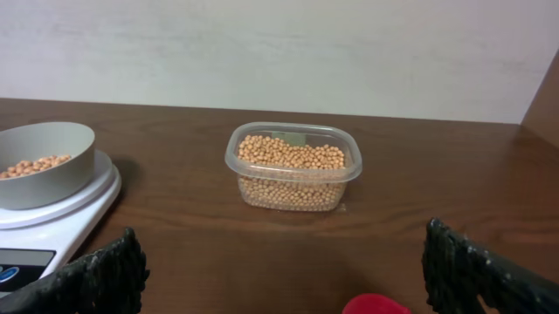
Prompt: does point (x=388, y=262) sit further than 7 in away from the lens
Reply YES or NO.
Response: YES

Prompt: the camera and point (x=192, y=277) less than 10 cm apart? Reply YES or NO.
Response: NO

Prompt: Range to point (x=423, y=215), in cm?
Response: 35.8 cm

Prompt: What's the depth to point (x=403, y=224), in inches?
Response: 13.5 in

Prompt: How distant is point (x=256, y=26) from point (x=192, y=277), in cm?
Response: 44.6 cm

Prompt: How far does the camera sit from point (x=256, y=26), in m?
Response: 0.530 m

